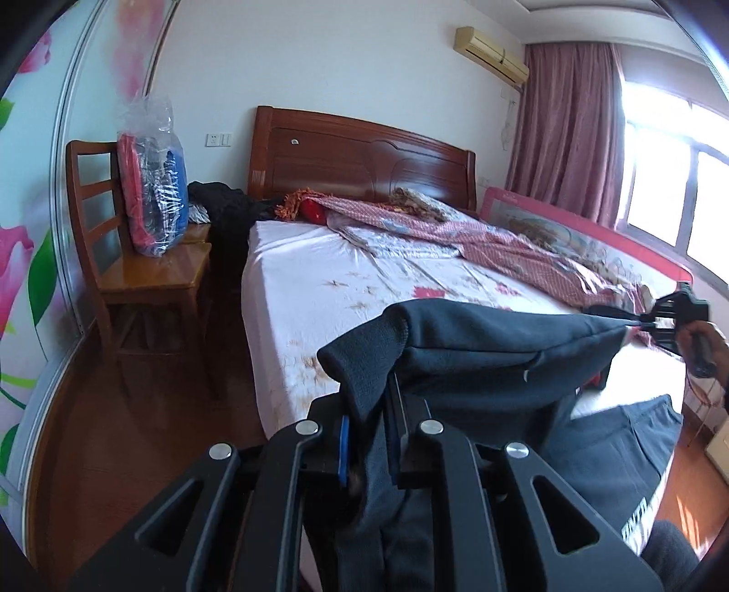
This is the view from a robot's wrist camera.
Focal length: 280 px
From where the picture was taken, the spot at (546, 189) is about 6.5 ft away.
The 3D distance between the spot at (308, 461) and the spot at (546, 189) comes to 9.0 ft.
The spot at (348, 405) sits 0.3 ft from the camera.
The range from the camera to the spot at (308, 461) is 0.2 ft.
